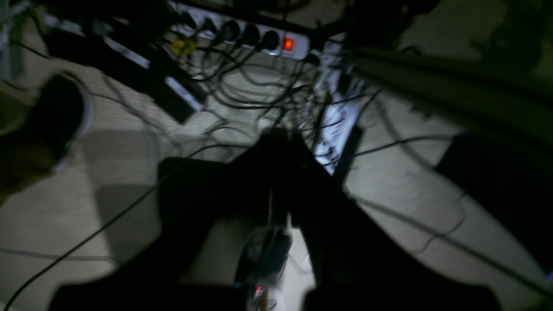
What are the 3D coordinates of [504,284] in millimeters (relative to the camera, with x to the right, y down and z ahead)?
(615, 347, 630)

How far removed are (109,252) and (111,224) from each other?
9.6cm

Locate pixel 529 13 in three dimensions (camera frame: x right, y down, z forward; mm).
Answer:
(401, -231, 367)

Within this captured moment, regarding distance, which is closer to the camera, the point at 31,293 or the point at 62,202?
the point at 62,202

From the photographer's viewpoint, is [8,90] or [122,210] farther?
[122,210]

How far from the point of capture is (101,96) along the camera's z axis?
409 millimetres

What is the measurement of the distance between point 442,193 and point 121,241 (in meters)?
0.744

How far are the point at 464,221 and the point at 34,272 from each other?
1.082 metres

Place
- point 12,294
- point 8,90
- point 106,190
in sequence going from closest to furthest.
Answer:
point 8,90, point 106,190, point 12,294

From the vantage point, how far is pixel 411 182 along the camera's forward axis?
49.5 centimetres

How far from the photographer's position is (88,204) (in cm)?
51.3

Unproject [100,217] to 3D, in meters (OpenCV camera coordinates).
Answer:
(-0.410, 0.136, 0.529)

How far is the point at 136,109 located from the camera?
421 millimetres

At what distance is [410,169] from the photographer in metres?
0.480

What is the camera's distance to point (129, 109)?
0.421 meters

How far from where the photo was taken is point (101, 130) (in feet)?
1.439

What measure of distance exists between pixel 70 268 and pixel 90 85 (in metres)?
0.498

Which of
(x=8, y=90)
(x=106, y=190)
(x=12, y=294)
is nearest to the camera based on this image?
(x=8, y=90)

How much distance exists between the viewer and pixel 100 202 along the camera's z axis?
0.511 meters

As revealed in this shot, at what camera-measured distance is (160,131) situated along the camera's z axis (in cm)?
43.8

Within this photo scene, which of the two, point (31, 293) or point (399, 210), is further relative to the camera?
point (31, 293)

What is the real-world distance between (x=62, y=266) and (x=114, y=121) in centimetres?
45.3

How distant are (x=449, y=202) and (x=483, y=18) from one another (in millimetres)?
356
